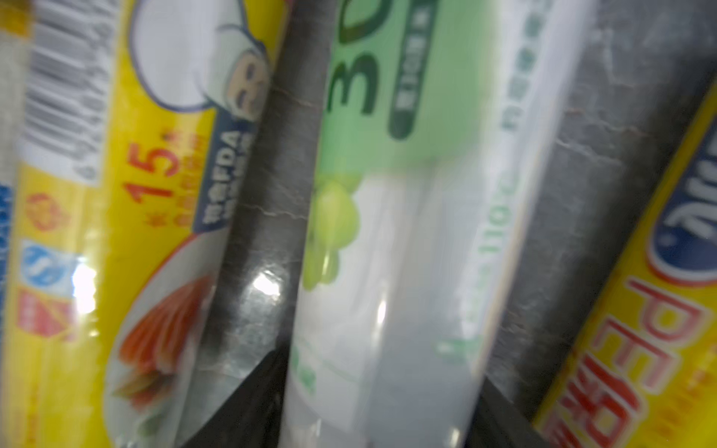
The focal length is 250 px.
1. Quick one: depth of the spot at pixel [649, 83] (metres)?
Roughly 0.078 metres
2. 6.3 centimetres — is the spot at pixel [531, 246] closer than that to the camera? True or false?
False
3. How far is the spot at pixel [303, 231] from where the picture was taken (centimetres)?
Roughly 8.6 centimetres
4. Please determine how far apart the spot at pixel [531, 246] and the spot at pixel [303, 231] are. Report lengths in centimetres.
Roughly 8.0 centimetres
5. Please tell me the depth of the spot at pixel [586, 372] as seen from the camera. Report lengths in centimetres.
Roughly 8.0 centimetres
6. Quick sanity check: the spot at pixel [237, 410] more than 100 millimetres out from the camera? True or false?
False
